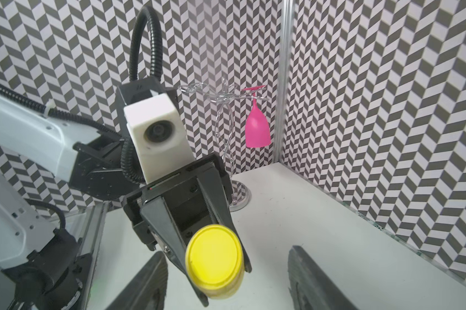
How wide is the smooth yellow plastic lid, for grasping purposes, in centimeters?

3.3 centimeters

